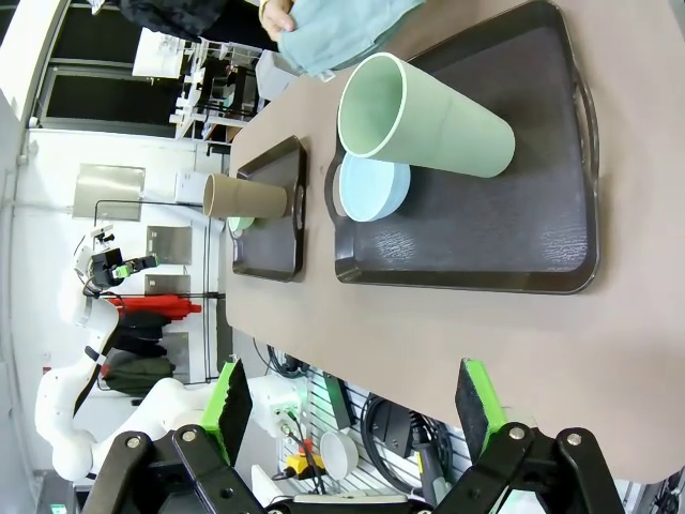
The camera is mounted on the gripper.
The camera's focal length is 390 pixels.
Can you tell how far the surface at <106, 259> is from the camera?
Roughly 78.9 cm
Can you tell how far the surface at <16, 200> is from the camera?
Roughly 283.6 cm
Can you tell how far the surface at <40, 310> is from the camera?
Roughly 301.5 cm
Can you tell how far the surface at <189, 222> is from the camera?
Roughly 406.7 cm
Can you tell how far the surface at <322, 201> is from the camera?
Roughly 66.8 cm
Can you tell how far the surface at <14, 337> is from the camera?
Roughly 281.9 cm
